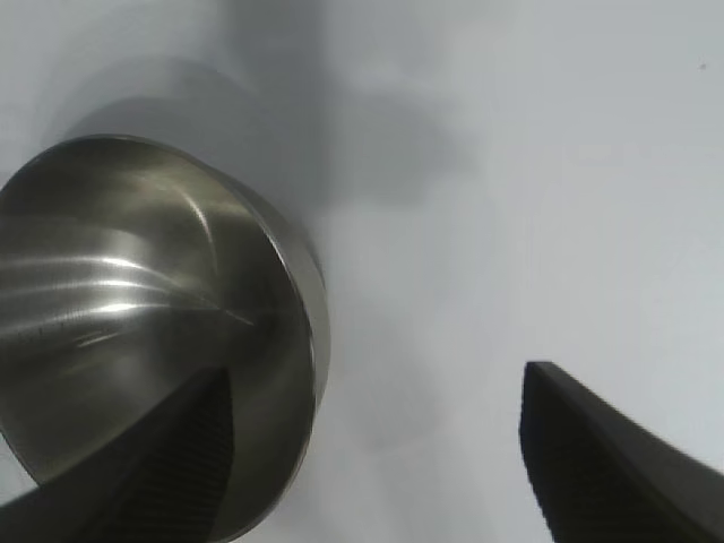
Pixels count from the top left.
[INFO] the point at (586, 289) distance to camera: 297 millimeters
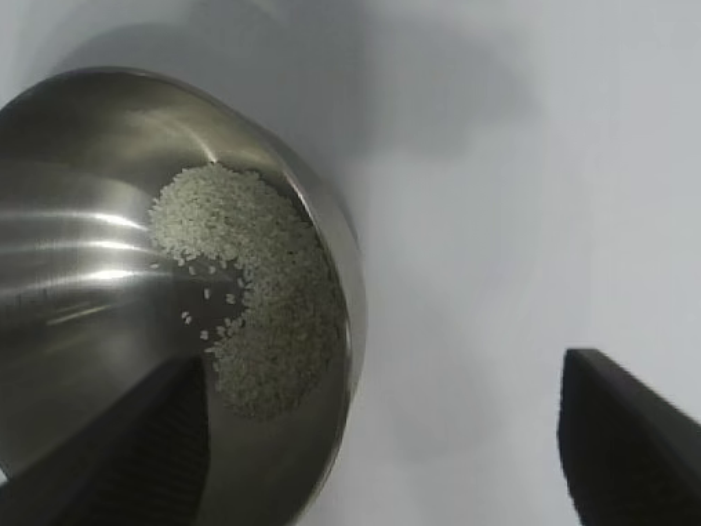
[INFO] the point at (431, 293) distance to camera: 326 millimeters
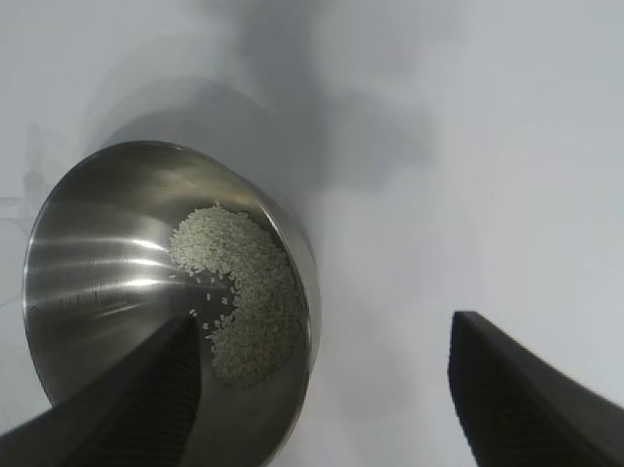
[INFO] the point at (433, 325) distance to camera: 315 millimeters
